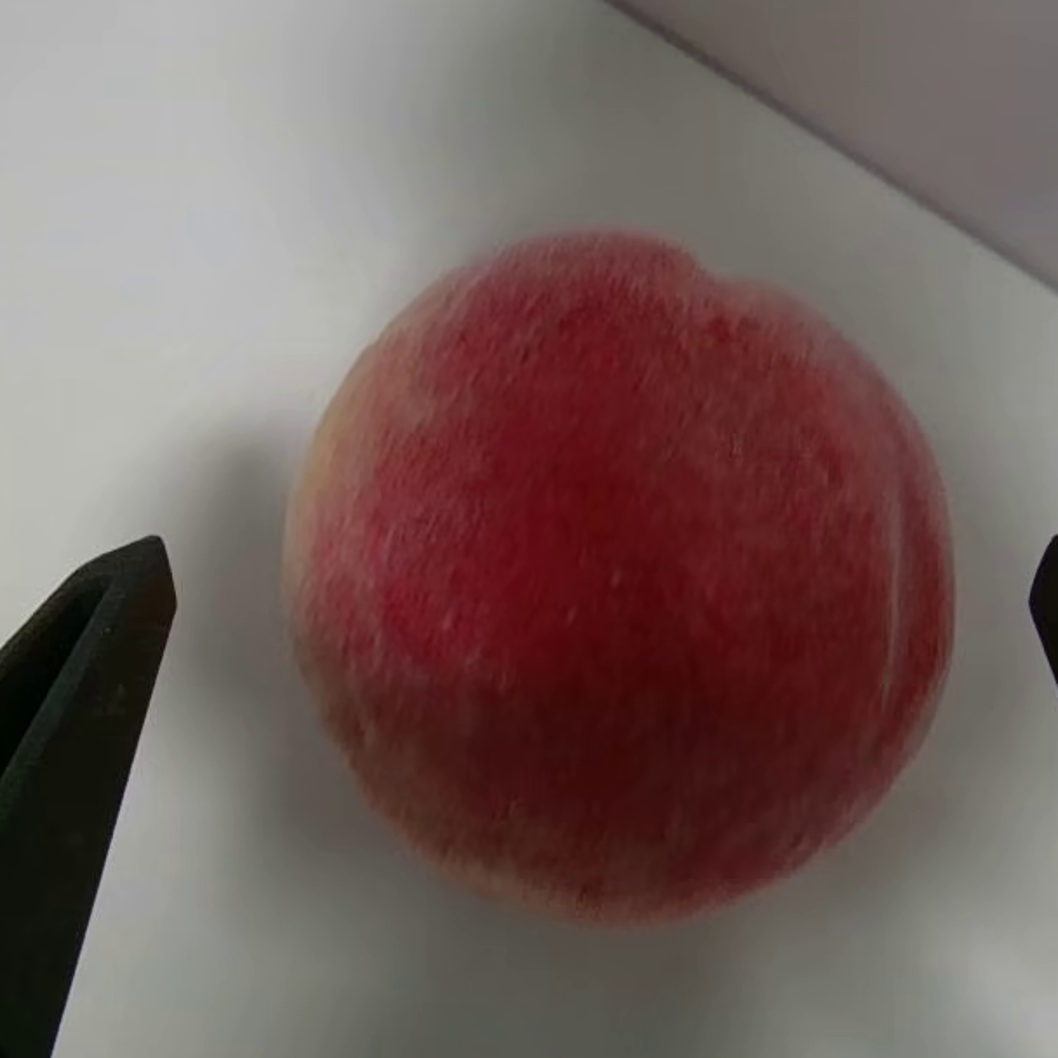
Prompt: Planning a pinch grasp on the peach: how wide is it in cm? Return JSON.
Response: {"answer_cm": 6.7}

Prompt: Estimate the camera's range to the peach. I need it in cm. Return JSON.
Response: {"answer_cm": 9.4}

